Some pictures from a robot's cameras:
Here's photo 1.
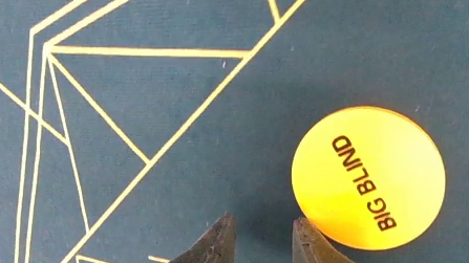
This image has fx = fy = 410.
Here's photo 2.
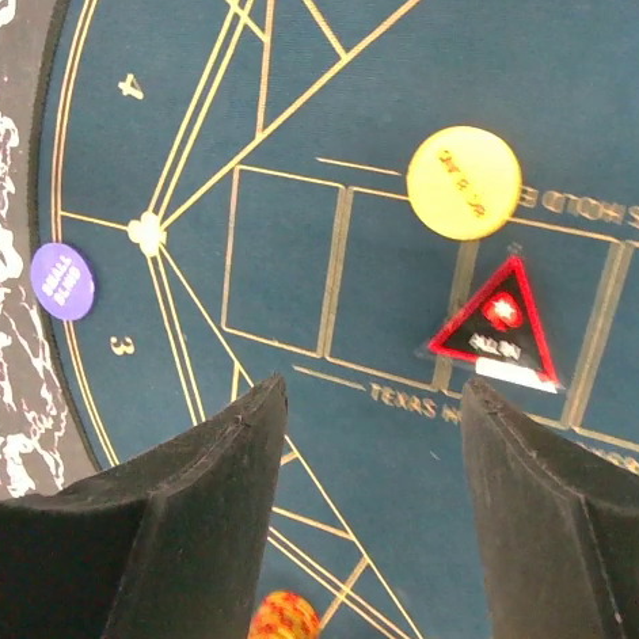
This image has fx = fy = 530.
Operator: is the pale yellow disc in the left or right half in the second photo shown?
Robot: Right
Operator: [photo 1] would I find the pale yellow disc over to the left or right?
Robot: Right
